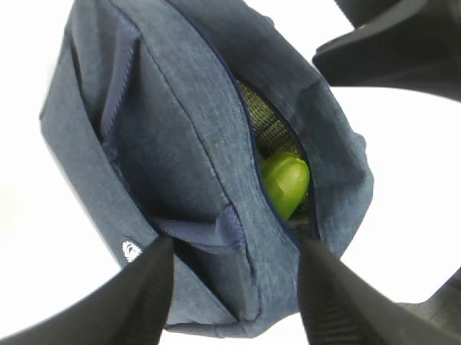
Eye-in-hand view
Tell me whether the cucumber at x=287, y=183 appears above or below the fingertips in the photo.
Above
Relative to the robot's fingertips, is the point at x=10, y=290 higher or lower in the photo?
Lower
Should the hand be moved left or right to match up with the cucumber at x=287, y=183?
Right
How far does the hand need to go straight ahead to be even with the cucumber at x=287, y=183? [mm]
Roughly 95 millimeters
